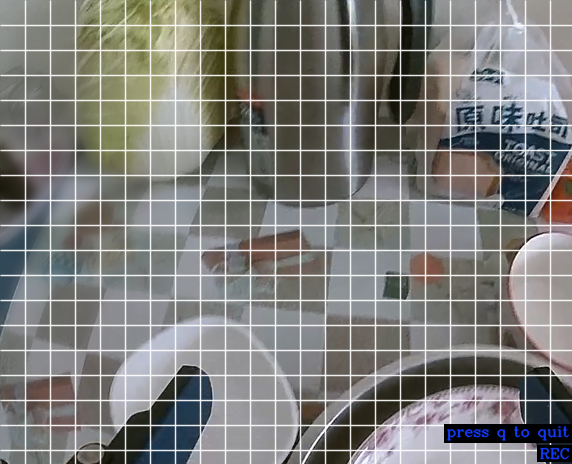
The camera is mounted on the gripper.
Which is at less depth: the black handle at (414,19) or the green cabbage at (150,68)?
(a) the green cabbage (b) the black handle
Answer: b
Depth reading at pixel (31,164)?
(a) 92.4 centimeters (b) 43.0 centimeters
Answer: b
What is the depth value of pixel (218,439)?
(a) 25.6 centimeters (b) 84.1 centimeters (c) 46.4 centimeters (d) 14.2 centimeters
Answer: a
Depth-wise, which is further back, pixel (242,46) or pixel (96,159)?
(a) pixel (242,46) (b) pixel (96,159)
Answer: b
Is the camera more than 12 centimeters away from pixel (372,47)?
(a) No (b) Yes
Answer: b
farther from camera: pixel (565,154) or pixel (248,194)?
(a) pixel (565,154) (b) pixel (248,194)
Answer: b
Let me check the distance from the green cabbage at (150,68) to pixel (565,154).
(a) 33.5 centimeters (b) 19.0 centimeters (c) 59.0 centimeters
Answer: a
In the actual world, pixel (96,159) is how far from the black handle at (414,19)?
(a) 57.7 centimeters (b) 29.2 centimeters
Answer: b
